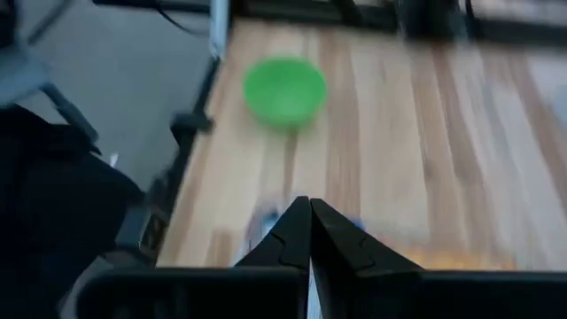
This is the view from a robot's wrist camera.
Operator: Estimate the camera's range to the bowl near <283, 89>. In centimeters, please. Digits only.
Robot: 45.2
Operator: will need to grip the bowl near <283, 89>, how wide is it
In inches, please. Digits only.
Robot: 4.6
